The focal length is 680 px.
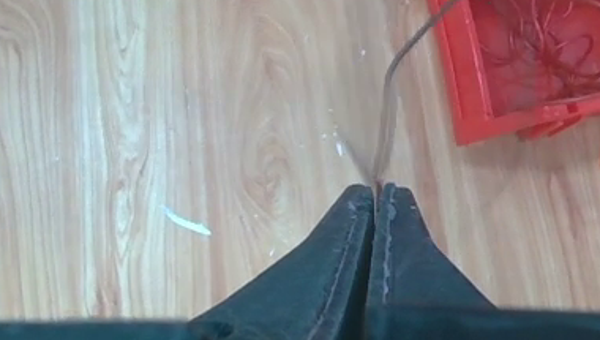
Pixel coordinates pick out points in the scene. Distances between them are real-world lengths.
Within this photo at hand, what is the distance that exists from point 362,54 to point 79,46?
0.18 metres

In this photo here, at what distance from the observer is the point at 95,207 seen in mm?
433

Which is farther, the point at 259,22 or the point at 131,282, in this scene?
the point at 259,22

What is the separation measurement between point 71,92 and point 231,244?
0.454 ft

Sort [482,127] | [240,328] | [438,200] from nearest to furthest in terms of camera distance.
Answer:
[240,328] < [482,127] < [438,200]

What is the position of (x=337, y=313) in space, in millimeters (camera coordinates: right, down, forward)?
(5, 17, 82)

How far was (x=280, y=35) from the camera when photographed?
46.1 centimetres

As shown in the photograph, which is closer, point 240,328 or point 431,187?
point 240,328

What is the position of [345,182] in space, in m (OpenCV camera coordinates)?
(0.031, 0.008, 0.445)

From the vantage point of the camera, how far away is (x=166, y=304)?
424 millimetres

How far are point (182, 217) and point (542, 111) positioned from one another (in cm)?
22.8

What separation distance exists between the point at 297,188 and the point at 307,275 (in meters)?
0.35

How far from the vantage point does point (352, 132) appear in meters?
0.45

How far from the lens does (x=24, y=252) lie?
0.42 meters

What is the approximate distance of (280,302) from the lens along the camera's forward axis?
8.5 cm

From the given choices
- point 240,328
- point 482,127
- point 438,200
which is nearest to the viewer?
point 240,328

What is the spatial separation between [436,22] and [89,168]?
9.35 inches

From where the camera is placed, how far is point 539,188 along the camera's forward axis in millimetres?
451

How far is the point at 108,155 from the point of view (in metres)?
0.44

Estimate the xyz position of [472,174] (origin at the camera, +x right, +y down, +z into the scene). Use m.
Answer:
(0.118, 0.003, 0.450)

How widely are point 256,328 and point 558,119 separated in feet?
1.13

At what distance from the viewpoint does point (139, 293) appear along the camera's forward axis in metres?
0.42
